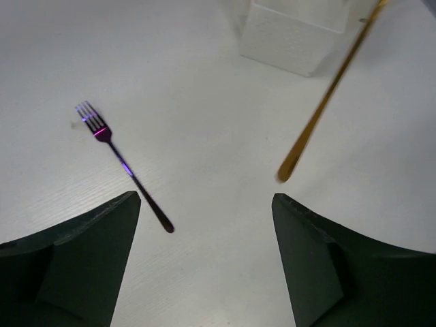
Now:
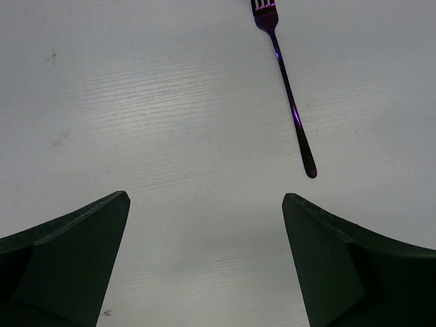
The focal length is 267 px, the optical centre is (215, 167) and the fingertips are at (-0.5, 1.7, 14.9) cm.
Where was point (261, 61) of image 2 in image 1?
[108, 163]
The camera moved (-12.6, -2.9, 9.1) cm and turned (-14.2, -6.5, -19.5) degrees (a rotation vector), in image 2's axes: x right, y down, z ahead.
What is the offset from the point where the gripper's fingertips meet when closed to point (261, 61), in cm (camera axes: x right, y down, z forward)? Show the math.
Same point in image 1: (108, 163)
Lens distortion: small
With the camera's turn undone = (108, 163) rotated by (14.2, 6.5, 19.5) degrees = (156, 66)
Parallax in x = 156 - 261 = -105 px
Pixels from centre = 156 - 215 = -59 px
Depth = (focal length * move right - pixels from centre * move ahead) / parallax = (267 * (-12.6) - (-59) * 9.1) / (-105) = (-3364.2 - (-536.9)) / (-105) = -2827.3 / (-105) = 26.9 cm
Right of the camera = (x - centre x) * depth / focal length = (261 - 215) * 26.9 / 267 = 4.6 cm
Down from the camera = (y - centre y) * depth / focal length = (61 - 167) * 26.9 / 267 = -10.7 cm
Offset = (right, down, depth) - fingertips = (4.6, -10.7, 26.9) - (-0.5, 1.7, 14.9) = (5.1, -12.4, 12.0) cm
Would closing now pinch that exact spot? no
